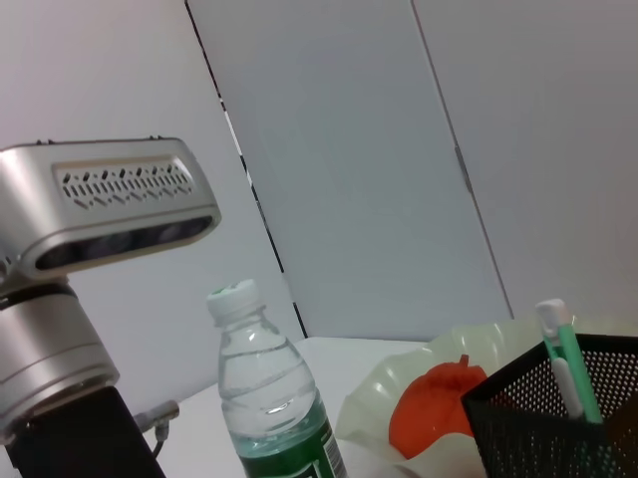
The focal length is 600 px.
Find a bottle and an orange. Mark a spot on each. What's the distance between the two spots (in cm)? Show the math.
Bottle: at (274, 399), depth ≈ 34.8 cm
Orange: at (434, 408), depth ≈ 39.4 cm
Difference across the image ≈ 10.1 cm
Depth difference = 39.4 - 34.8 = 4.6 cm
Total distance = √(difference across the image² + depth difference²) = √(10.1² + 4.6²) = 11.1 cm
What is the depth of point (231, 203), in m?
0.889
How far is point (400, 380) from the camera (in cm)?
50.1
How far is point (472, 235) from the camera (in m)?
0.609
